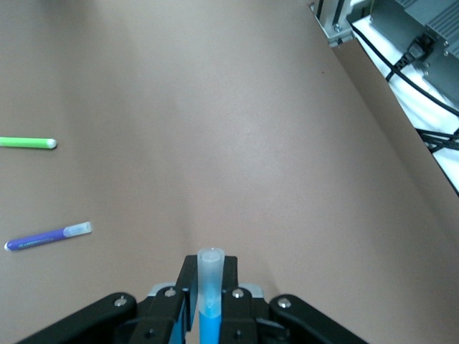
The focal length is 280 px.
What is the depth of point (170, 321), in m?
0.095
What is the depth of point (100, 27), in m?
0.502
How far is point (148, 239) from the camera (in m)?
0.393
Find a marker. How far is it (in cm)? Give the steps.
Pixel: (72, 231)
Endpoints: (4, 247), (90, 226)
Span in pixels = √((90 − 4)² + (247 − 226)²) = 89 px
Physical span ≈ 13.5 cm
Depth = focal length × physical span / span in pixels = 280 × 13.5 / 89 = 42.5 cm
